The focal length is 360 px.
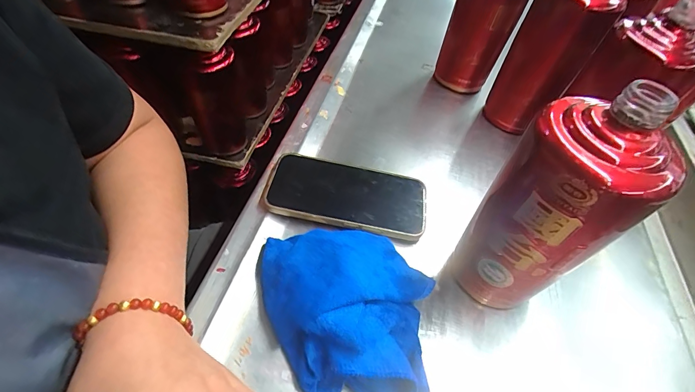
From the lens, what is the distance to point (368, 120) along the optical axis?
46.1cm

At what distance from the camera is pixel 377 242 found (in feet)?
1.029

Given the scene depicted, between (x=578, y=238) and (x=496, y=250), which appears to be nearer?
(x=578, y=238)

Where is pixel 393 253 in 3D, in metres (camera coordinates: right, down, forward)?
(0.040, 0.049, 0.311)

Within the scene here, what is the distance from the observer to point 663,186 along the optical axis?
188 millimetres

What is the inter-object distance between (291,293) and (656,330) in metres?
0.358

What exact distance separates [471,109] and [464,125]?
27mm

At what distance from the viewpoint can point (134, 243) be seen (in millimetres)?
243

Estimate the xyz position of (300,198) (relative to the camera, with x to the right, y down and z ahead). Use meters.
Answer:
(-0.045, 0.003, 0.349)

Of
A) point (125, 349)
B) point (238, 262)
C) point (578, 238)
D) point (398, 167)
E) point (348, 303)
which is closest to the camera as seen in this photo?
point (125, 349)

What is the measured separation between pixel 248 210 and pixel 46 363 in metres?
0.193

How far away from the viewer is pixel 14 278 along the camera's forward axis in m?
0.170

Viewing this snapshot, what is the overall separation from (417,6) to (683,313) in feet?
2.988

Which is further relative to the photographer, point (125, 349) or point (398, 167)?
point (398, 167)

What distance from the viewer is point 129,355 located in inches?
7.07

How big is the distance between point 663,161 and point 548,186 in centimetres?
5.5

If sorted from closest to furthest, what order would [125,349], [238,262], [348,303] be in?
1. [125,349]
2. [348,303]
3. [238,262]

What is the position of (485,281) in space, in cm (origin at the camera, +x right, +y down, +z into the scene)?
(11.2, 6.9, 29.2)

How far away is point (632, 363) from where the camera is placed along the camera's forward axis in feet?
1.193

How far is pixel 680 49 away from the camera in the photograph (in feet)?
0.901

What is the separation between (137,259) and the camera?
0.234 metres

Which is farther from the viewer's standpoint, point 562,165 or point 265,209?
point 265,209

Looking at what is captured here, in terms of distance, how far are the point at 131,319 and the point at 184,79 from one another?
0.409 meters
